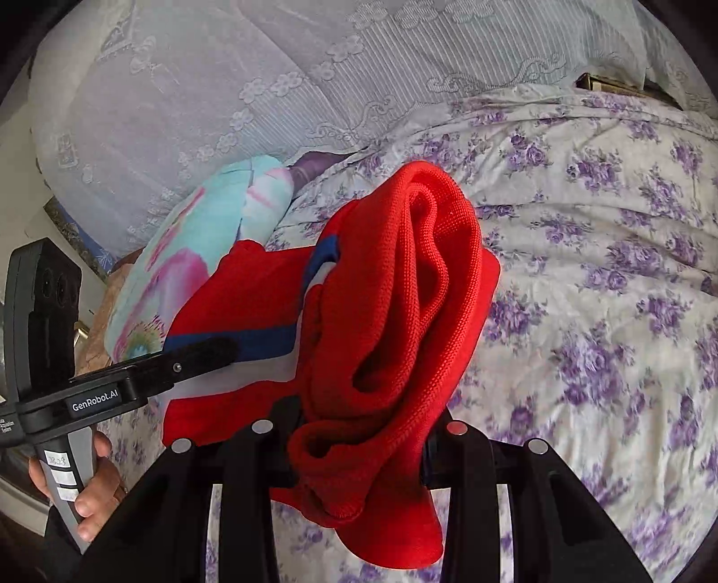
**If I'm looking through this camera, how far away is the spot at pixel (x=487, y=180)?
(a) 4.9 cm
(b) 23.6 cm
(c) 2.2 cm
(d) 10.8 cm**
(b) 23.6 cm

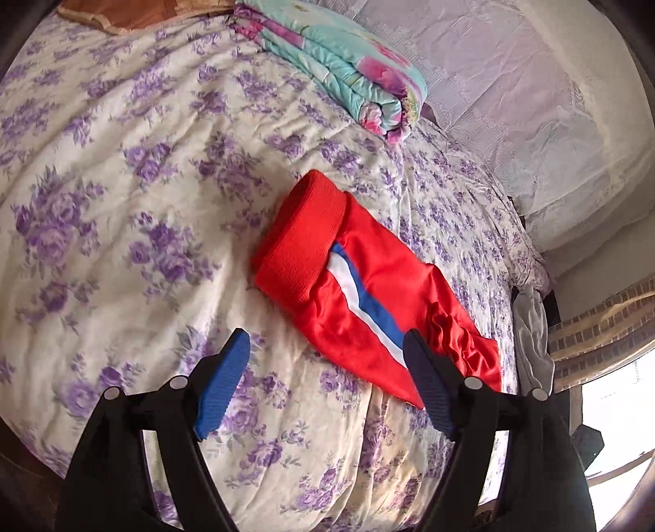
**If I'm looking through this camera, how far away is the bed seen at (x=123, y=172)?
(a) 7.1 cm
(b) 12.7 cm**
(b) 12.7 cm

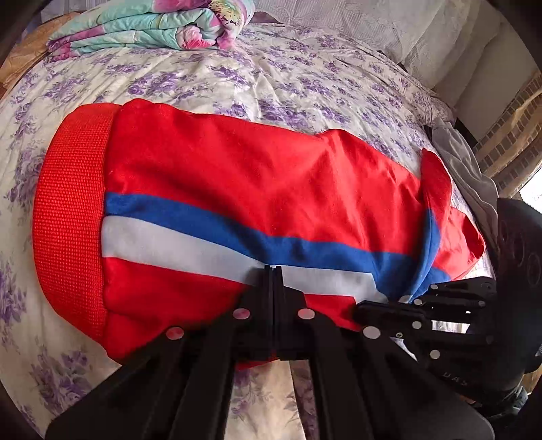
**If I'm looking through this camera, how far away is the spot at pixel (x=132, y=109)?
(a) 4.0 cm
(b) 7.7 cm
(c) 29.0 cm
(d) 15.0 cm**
(b) 7.7 cm

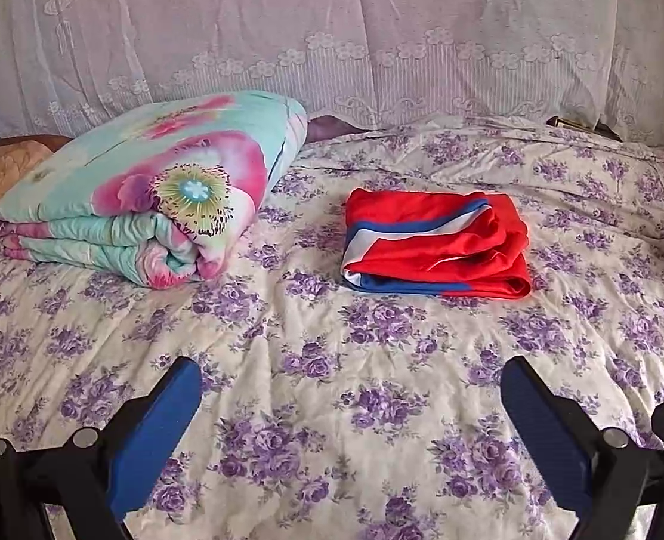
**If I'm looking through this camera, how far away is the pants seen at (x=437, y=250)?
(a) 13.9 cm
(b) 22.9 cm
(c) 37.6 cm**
(c) 37.6 cm

